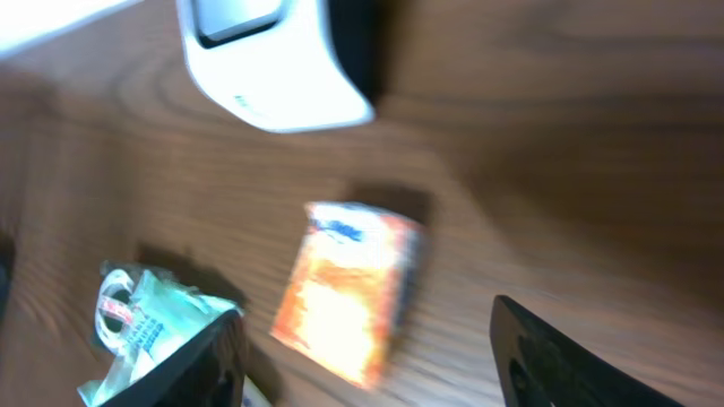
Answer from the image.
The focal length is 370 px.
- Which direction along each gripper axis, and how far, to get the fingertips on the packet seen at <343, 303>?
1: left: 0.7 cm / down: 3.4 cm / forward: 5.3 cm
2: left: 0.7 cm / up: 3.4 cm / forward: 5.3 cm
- 1: left: 0.7 cm / down: 3.4 cm / forward: 5.3 cm
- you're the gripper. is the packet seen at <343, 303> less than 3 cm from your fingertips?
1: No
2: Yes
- 1: No
